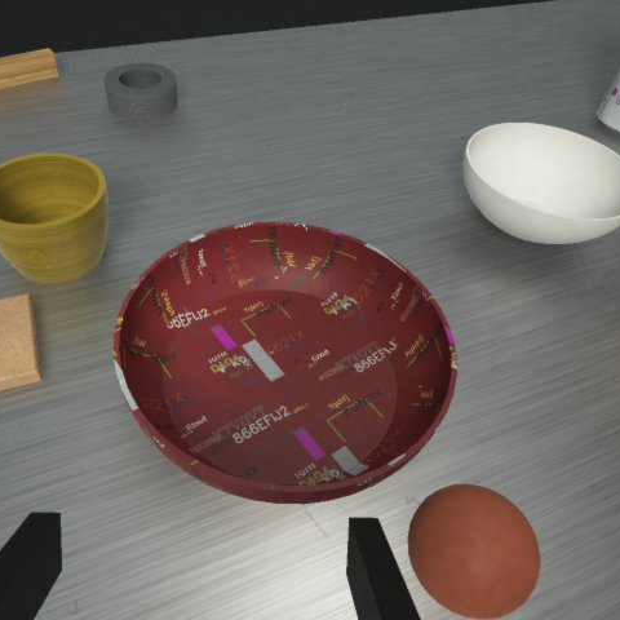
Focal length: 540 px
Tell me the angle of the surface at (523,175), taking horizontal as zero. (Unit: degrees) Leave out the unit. 41
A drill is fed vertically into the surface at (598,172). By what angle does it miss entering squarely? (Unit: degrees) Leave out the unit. 67
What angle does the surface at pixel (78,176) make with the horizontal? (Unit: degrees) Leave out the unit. 86
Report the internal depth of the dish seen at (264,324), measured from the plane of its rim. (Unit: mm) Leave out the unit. 33
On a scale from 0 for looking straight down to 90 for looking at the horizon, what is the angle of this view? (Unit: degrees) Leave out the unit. 43
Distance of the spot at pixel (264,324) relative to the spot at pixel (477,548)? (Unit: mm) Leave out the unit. 143
